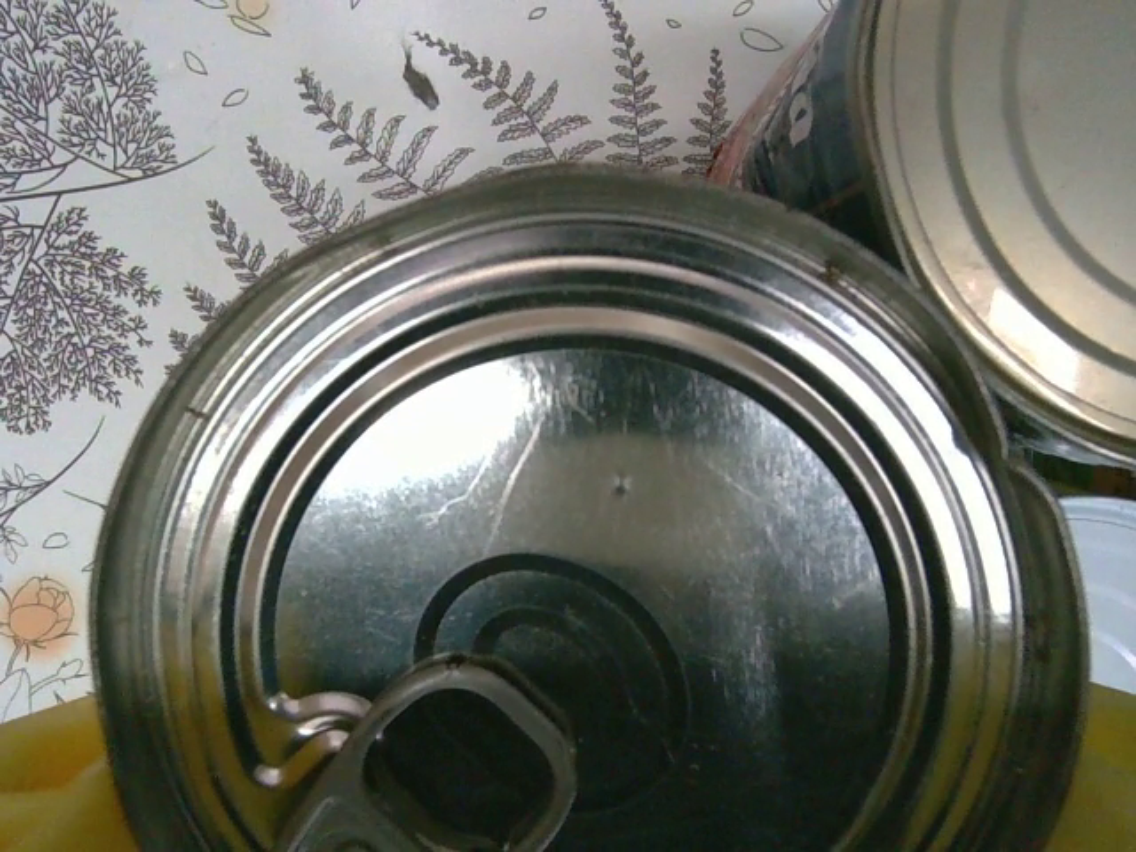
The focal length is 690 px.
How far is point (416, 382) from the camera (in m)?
0.069
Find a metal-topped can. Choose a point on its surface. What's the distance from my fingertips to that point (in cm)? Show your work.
Where the fingertips would meet: pixel (587, 680), depth ≈ 9.4 cm
Metal-topped can: pixel (622, 439), depth ≈ 6.9 cm
Forward = object depth − fingertip depth = 6.9 − 9.4 = -2.5 cm
Right of the fingertips ≈ 0.3 cm
Down from the fingertips ≈ -3.3 cm
Total distance = √(forward² + right² + down²) = √((-2.5)² + 0.3² + (-3.3)²) = 4.2 cm
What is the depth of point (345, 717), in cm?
6.9
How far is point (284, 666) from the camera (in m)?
0.070
